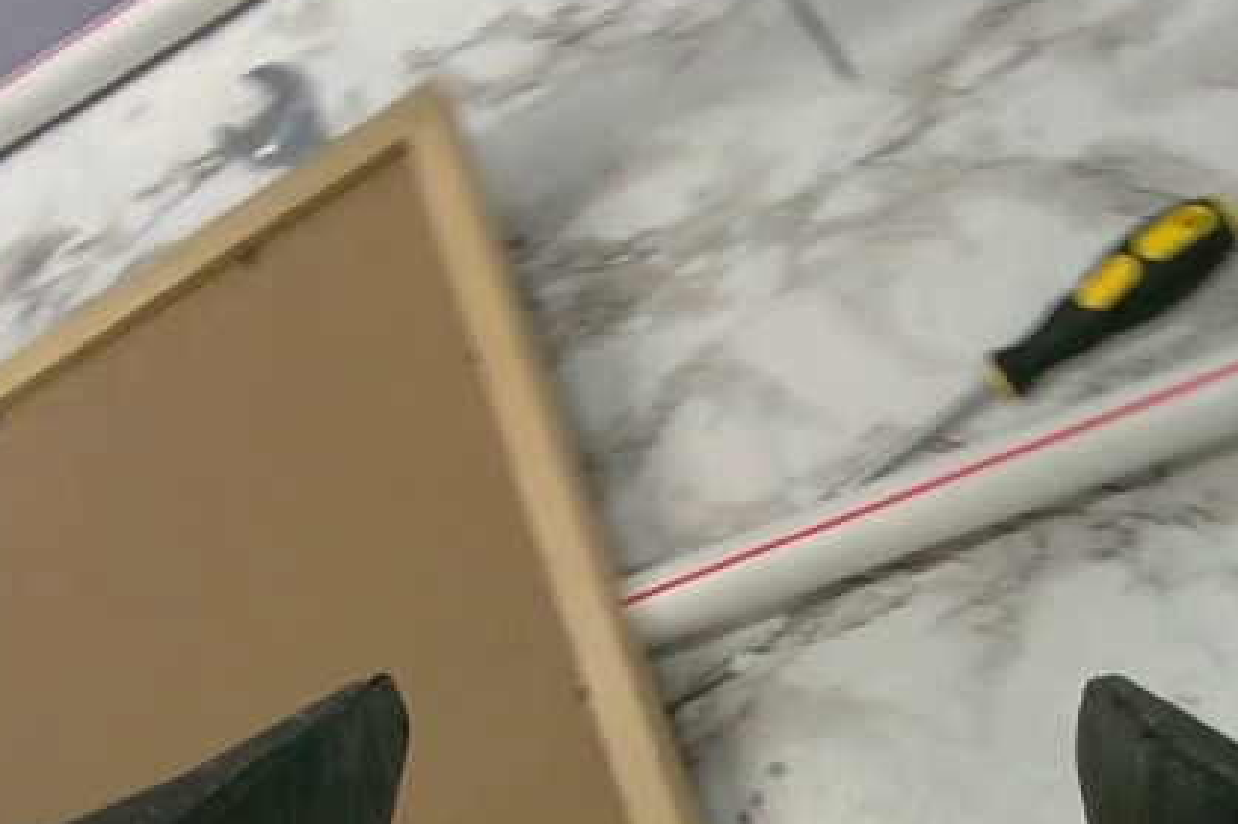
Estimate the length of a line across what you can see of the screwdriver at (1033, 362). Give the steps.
Physical size ≈ 12.3 cm
Endpoints: (905, 462), (1232, 207)
Size in the image = √((1232 - 905)² + (462 - 207)²) = 415 px
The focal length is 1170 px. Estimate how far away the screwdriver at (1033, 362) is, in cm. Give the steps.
Depth = focal length × physical size / size in the image = 1170 × 12.3 / 415 = 34.7 cm
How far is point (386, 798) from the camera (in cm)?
14.8
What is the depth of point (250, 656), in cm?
41.3
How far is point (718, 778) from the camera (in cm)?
37.8
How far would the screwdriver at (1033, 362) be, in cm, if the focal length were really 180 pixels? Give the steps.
Depth = focal length × physical size / size in the image = 180 × 12.3 / 415 = 5.3 cm
